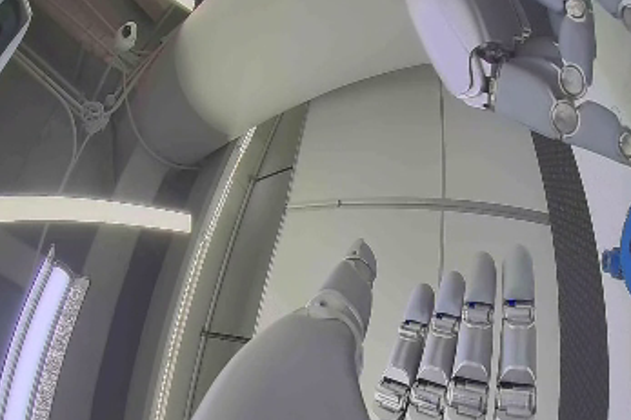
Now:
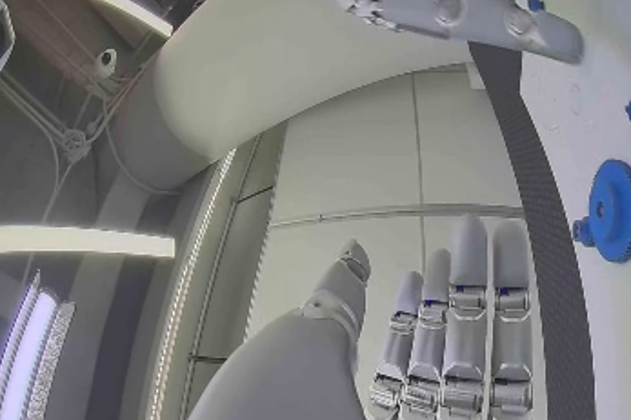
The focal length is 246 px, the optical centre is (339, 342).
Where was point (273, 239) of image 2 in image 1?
[290, 221]
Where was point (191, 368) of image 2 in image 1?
[203, 344]
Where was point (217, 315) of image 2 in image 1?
[231, 293]
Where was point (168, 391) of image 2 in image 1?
[178, 365]
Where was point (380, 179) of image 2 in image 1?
[402, 169]
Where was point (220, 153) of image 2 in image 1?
[240, 131]
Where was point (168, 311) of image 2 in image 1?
[182, 286]
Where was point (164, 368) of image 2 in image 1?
[176, 341]
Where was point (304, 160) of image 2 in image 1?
[325, 144]
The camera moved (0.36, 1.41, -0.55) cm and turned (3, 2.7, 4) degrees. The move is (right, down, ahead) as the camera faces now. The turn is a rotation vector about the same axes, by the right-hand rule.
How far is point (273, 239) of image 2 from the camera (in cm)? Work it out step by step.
Same point in image 1: (290, 221)
Lens distortion: too large to triangulate
Estimated depth ≈ 126.2 cm
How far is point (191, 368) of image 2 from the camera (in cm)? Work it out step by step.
Same point in image 1: (203, 344)
Lens distortion: too large to triangulate
Estimated depth ≈ 170.6 cm
